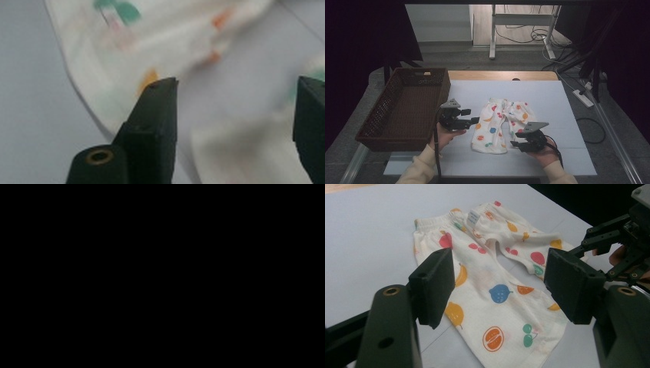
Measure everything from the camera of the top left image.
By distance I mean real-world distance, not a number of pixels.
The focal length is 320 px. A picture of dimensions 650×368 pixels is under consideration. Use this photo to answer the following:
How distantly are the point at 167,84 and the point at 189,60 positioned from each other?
0.213 feet

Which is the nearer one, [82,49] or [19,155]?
[19,155]

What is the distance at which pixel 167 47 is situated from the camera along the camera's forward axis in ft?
0.57

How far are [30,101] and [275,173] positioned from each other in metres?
0.13

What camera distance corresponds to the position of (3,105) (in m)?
0.17

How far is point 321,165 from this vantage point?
0.08 metres

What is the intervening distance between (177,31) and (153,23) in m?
0.02

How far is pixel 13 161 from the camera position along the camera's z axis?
0.16 m

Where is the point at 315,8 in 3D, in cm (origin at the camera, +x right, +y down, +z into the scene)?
(8.6, -4.7, 16.8)

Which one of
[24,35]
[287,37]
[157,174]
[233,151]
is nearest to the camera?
[157,174]

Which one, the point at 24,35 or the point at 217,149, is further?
the point at 24,35

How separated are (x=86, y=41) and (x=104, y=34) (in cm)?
1.0

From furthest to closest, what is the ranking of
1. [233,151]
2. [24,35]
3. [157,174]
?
1. [24,35]
2. [233,151]
3. [157,174]

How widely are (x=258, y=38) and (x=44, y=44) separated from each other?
11.9 centimetres

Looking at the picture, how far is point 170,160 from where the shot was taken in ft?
0.30

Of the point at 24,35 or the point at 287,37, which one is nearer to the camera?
the point at 287,37

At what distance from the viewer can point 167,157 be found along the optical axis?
85 millimetres

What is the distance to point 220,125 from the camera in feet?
0.49

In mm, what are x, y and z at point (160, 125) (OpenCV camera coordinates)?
(0, 8, 78)

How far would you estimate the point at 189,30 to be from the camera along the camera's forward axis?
0.577ft

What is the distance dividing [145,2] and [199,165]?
0.10m

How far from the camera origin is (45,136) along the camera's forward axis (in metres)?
0.16

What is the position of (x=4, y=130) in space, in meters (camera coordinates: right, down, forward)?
(-0.076, 0.019, 0.168)
